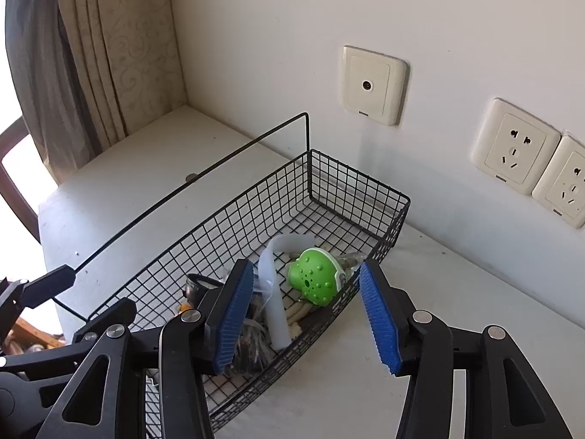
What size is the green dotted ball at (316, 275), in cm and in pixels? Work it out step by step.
Real size ≈ 5.6 cm
Edge pixels: (298, 257), (336, 295)
Apparent size = √((336 - 298)² + (295 - 257)²) = 54 px
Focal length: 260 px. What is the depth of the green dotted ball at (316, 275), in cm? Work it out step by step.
Depth = focal length · real size / apparent size = 260 · 5.6 / 54 = 27.0 cm
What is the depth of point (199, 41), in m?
0.45
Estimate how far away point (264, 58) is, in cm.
37.4
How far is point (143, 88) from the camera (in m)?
0.51
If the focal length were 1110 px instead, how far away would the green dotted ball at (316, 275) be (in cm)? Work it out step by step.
Depth = focal length · real size / apparent size = 1110 · 5.6 / 54 = 115.1 cm
